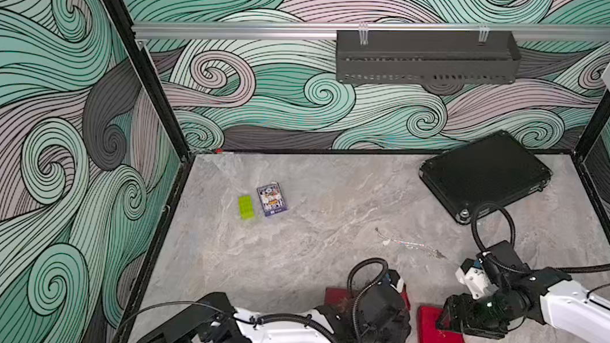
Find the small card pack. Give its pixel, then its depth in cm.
(272, 199), 110.4 cm
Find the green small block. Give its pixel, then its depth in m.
(246, 208), 1.087 m
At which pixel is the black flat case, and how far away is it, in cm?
(473, 191), 108.4 cm
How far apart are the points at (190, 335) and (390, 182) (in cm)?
76.9
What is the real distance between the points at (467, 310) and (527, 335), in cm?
22.1
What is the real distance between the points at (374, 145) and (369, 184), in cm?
15.9
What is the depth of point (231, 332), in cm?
48.5
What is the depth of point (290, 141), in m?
1.242
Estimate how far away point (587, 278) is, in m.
0.973
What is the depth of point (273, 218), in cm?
108.7
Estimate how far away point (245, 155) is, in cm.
124.3
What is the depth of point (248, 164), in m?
1.218
